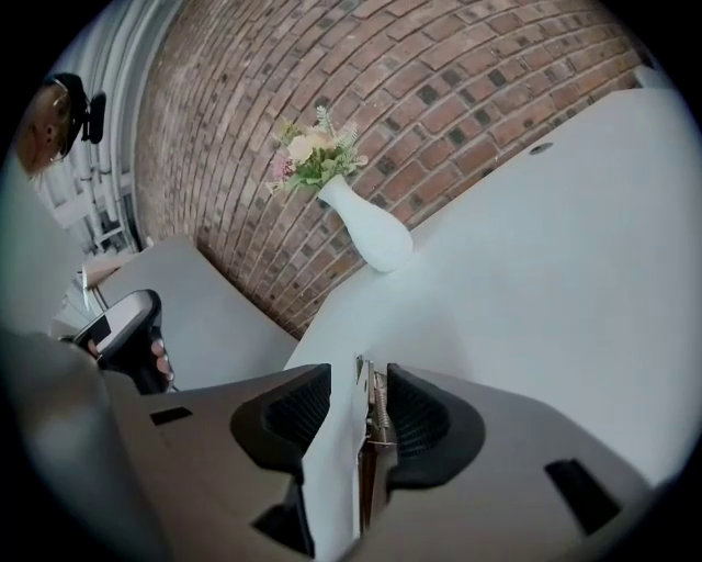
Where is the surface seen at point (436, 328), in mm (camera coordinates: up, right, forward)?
(-52, 90, 166)

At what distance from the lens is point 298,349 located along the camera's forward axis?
1.440ft

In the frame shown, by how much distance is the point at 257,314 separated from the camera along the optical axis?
2.456 feet

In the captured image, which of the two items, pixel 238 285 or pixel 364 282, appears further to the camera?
pixel 238 285

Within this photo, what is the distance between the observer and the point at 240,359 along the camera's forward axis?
23.33 inches

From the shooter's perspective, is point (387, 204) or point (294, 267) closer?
point (387, 204)

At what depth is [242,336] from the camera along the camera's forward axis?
64.9cm

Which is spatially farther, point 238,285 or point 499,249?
point 238,285

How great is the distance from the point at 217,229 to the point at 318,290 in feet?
1.894

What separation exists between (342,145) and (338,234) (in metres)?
0.301

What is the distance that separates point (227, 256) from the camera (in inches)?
28.73

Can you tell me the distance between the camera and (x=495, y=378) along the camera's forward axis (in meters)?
0.087

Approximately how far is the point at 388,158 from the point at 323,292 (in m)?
0.527

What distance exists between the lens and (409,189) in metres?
0.386

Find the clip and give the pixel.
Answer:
(371,462)

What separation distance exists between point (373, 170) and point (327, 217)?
0.193 m

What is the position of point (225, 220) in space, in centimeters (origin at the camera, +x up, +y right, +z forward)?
(26.7, -55.9, 60.0)

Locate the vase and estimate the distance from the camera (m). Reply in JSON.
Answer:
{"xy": [369, 235], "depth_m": 0.303}

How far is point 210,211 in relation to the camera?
59.4 centimetres
